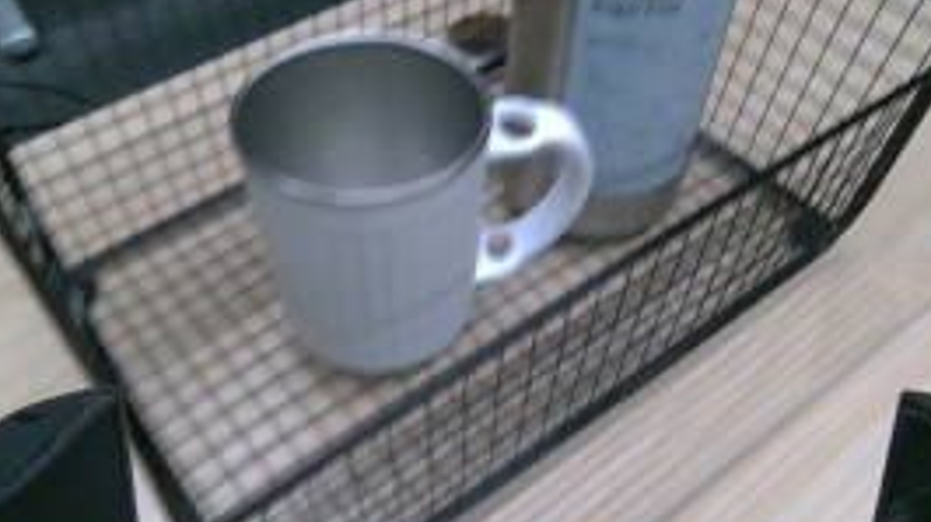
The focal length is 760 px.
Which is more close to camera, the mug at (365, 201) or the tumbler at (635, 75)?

mug

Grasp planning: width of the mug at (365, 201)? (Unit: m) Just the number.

0.115

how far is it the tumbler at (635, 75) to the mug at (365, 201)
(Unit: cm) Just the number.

12.2

